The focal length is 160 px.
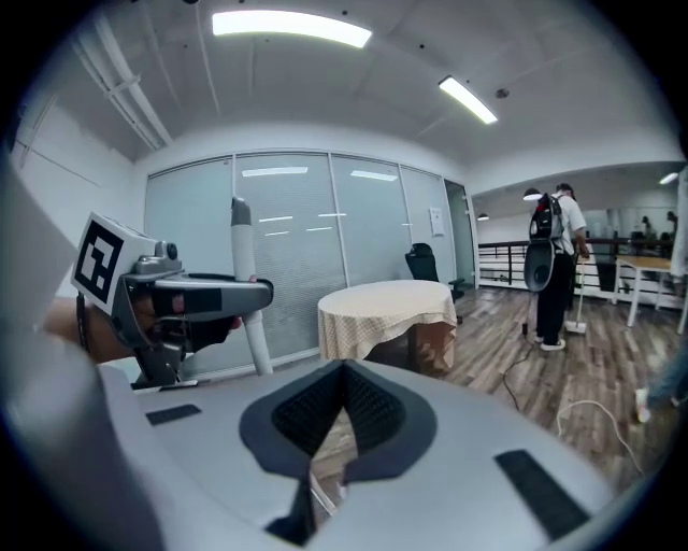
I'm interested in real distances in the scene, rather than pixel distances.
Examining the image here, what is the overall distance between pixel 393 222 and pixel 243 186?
1.88m

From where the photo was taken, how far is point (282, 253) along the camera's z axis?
160.2 cm

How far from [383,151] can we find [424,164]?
882 millimetres

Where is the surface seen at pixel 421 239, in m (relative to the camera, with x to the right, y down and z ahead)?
(1.177, -0.609, 2.357)

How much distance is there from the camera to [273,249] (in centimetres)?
156.6

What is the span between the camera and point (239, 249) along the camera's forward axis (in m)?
0.14

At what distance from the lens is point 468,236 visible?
3.03 m

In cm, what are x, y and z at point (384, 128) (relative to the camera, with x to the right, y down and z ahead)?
(59.6, -235.6, 197.7)

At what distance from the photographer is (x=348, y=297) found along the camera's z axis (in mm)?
1272

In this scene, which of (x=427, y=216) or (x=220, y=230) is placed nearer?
(x=220, y=230)

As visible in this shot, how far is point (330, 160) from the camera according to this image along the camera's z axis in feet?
5.61

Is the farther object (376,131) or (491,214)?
(491,214)

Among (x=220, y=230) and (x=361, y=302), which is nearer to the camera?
(x=361, y=302)

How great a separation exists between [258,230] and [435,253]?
2.60m

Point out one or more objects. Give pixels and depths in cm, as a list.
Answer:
- handle (245, 250): 14.3 cm

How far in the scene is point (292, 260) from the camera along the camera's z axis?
165.3cm

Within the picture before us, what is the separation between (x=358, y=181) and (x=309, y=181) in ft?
2.08

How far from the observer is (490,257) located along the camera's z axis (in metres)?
3.12
